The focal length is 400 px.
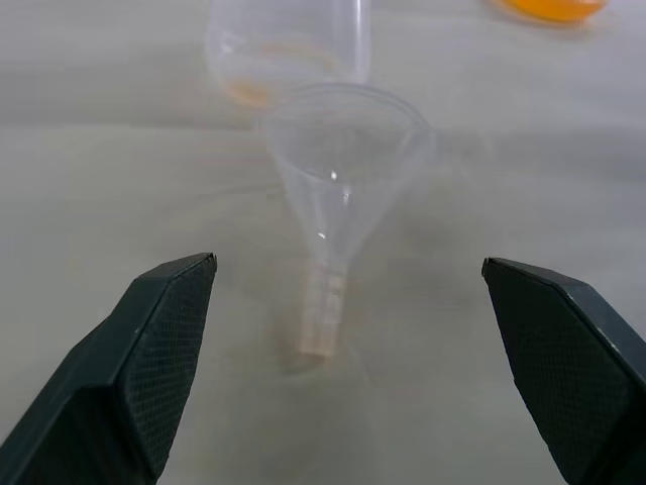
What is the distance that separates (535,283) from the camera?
0.08 meters

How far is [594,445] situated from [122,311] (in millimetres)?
79

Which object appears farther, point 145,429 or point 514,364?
point 514,364

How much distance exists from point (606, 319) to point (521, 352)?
2.1cm

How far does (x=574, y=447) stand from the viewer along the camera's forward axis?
0.07m

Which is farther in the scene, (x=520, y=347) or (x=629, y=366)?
(x=520, y=347)

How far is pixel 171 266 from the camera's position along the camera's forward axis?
8.6 cm

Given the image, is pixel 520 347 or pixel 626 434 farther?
pixel 520 347

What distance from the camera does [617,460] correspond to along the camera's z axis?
59 millimetres

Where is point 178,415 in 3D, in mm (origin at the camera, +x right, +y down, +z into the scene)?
(-27, 32, 74)

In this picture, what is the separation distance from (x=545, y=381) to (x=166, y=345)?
0.07m

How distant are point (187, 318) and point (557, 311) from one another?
0.232ft

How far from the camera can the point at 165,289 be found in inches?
2.82

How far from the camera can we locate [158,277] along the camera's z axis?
0.07 m

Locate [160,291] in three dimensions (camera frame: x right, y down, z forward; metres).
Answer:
(-0.029, 0.008, 0.071)

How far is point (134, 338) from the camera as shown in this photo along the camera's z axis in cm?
6.1

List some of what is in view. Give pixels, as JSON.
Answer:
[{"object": "clear funnel", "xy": [338, 173]}]

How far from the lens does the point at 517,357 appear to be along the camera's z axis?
0.279ft
